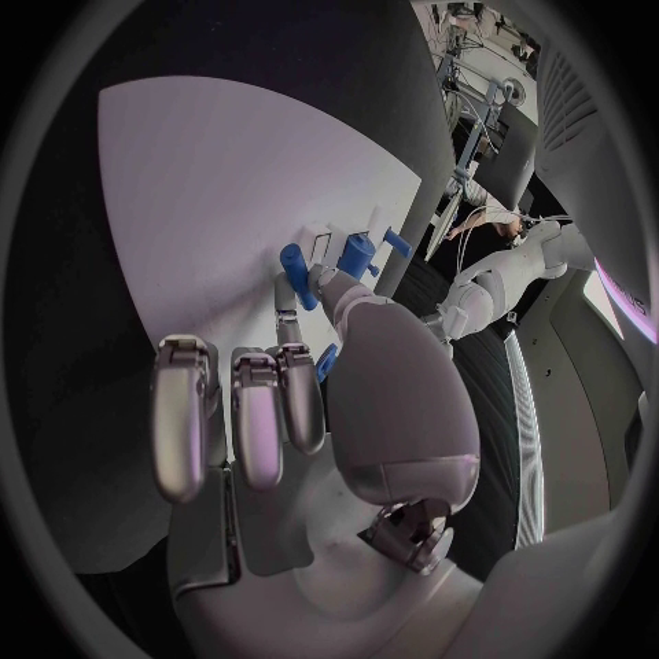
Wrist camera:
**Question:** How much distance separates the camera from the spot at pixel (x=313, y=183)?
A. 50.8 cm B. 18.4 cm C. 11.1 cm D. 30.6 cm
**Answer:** C

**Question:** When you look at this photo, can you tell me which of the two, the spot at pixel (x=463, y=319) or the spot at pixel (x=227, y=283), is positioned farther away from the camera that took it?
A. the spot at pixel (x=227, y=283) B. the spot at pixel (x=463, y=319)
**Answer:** B

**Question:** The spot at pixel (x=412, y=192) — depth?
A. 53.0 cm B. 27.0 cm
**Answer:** B

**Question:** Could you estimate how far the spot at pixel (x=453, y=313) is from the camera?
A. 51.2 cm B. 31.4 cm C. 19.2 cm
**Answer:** B

